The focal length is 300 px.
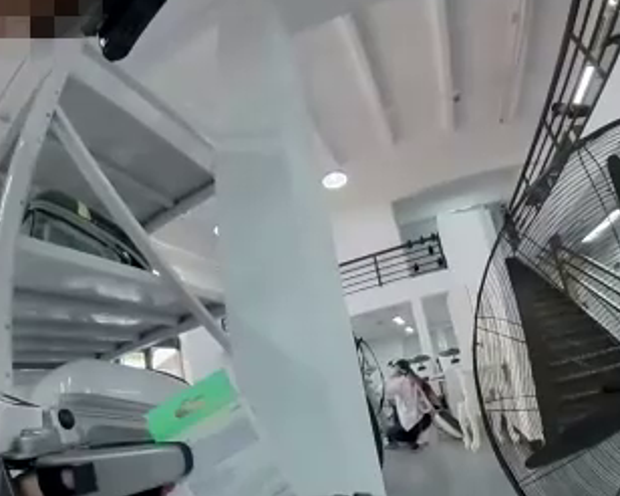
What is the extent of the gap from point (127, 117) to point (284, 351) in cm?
69.4

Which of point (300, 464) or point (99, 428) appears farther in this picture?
point (300, 464)

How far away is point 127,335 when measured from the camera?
0.977 m

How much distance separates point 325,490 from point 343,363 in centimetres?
28.2

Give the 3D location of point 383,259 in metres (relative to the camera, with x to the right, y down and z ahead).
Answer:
(1.521, 0.195, 6.306)

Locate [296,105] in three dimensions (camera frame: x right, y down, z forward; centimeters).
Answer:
(-4.4, -41.6, 91.3)

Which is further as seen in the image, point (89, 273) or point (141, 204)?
point (141, 204)

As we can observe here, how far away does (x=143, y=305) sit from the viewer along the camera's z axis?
0.780 metres

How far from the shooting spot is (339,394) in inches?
22.65

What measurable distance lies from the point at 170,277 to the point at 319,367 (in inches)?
14.32

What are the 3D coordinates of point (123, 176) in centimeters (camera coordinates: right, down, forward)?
(-56.4, -24.1, 91.3)

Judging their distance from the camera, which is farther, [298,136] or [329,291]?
[298,136]

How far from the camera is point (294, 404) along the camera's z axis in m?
0.561

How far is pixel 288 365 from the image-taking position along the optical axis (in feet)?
1.938

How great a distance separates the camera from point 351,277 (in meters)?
6.385

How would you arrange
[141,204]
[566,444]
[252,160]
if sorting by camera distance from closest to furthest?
[566,444] → [252,160] → [141,204]

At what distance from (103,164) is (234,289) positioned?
57.0 centimetres

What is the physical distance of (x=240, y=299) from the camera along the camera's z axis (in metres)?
0.679

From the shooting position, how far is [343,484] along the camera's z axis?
0.480 m

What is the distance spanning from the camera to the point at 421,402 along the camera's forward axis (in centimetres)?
302.1

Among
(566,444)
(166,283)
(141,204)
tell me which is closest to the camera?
(566,444)

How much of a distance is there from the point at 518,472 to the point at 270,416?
1.809 feet

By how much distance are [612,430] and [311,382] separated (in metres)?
0.572
